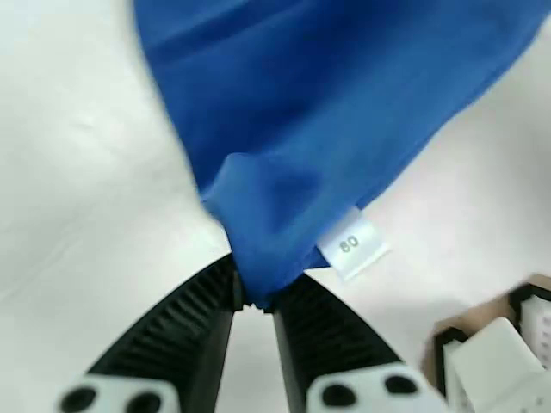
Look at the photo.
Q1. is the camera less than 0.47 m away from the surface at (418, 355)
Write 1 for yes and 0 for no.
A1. 1

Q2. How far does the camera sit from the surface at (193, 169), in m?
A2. Around 0.231 m.

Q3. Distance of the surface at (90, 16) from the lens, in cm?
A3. It's roughly 20.8 cm from the lens.

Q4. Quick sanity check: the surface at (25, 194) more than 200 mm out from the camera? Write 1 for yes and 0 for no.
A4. 1

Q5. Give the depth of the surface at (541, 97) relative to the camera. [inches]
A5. It's about 8.0 in away.

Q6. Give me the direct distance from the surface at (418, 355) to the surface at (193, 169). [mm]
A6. The distance is about 195 mm.

